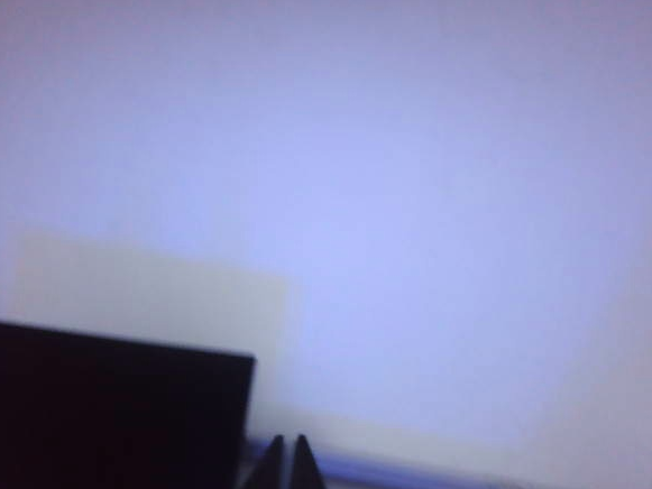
Estimate depth: the spot at pixel (264, 385). In inches, please. Answer in a sentence.
Answer:
The spot at pixel (264, 385) lies at roughly 31.3 in from the camera.
i need the depth for the spot at pixel (331, 314)
In inches, please. Answer in a sentence.
Answer:
The distance from the camera to the spot at pixel (331, 314) comes out to 30.6 in.
For this image, determine the depth of the spot at pixel (418, 379). In inches, please. Answer in a sentence.
Answer:
The spot at pixel (418, 379) has a depth from the camera of 30.3 in.
How much is the distance from the spot at pixel (75, 246) to the spot at pixel (474, 136), in inches? Answer in a sentence.
Answer:
The vector from the spot at pixel (75, 246) to the spot at pixel (474, 136) has a length of 25.1 in.
How far apart are the spot at pixel (418, 379) and the spot at pixel (338, 29) in real space, point to point, in inches? Answer in a sentence.
Answer:
The spot at pixel (338, 29) lies at a distance from the spot at pixel (418, 379) of about 21.1 in.
Estimate the camera's range to the spot at pixel (474, 136). In inches, please. Answer in a sentence.
Answer:
The depth of the spot at pixel (474, 136) is 29.2 in.
Give the depth of the spot at pixel (422, 472) relative to the camera. In inches, please. Answer in a sentence.
Answer:
From the viewpoint of this photo, the spot at pixel (422, 472) is 30.2 in away.
